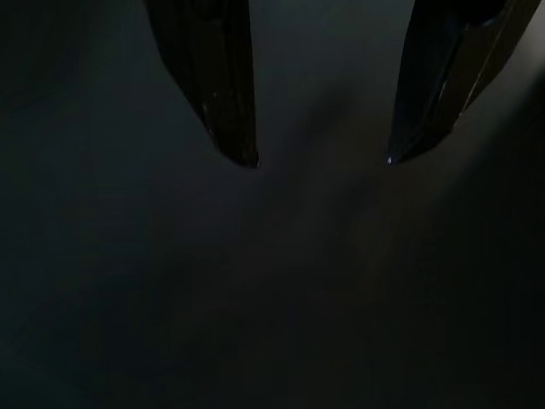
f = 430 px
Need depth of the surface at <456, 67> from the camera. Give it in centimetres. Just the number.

7.4

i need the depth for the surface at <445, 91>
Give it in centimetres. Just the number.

7.9

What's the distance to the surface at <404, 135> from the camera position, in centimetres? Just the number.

10.1

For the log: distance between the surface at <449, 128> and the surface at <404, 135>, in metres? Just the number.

0.014

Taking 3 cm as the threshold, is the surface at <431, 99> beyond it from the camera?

Yes

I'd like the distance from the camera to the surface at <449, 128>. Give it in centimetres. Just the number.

8.8

